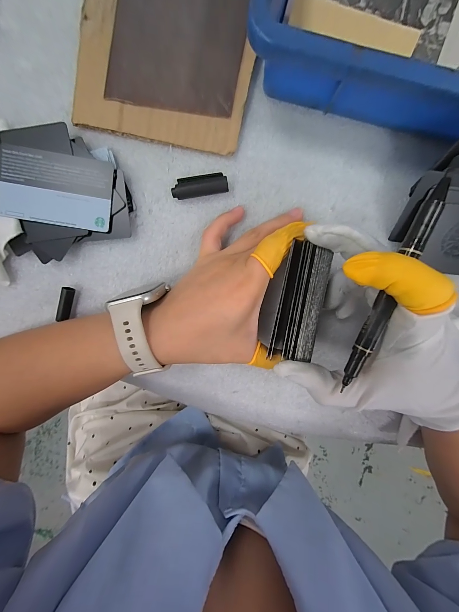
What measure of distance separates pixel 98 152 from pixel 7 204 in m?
0.08

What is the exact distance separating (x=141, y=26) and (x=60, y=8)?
0.07 meters

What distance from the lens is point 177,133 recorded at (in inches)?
7.71

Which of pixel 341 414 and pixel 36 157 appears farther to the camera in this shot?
pixel 341 414

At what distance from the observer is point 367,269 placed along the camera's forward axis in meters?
0.12

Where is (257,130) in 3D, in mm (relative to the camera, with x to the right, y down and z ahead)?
(23, -141, 200)

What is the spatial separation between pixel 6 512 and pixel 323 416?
23.9 centimetres

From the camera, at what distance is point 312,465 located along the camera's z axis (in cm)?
104.8

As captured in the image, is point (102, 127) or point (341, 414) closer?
point (102, 127)

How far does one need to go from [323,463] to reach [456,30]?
4.138 ft

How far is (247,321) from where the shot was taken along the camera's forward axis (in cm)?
17.3

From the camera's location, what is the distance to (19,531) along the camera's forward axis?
0.550 feet

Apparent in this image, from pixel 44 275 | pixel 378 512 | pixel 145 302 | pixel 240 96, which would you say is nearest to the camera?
pixel 145 302

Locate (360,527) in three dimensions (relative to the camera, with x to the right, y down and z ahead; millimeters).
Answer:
(555, 934, 1048)

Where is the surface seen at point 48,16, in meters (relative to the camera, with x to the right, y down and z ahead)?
(-0.137, -0.220, 0.189)

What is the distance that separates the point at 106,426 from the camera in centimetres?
36.9

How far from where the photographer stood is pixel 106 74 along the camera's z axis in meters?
0.19

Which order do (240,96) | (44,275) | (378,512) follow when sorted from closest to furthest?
(240,96) → (44,275) → (378,512)

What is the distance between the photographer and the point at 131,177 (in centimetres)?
20.4

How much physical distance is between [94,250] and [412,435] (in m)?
0.32

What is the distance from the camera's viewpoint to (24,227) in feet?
0.64

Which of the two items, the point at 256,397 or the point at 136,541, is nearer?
the point at 136,541

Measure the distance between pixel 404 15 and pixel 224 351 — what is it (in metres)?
0.28
